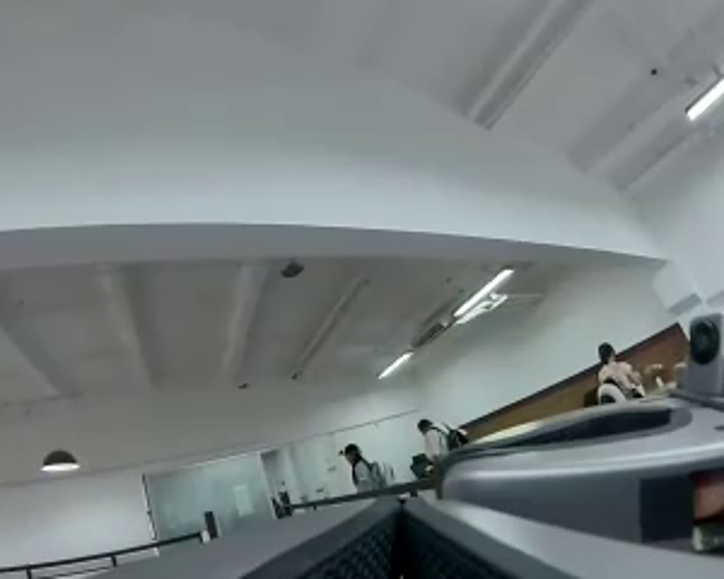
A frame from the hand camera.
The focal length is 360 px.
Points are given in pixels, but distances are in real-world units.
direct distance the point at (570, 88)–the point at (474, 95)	0.93 m
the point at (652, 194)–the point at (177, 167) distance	4.99 m
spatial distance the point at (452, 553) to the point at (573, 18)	3.30 m
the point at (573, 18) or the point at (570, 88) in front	the point at (573, 18)
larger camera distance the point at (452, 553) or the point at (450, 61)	the point at (450, 61)
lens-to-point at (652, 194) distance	3.73 m
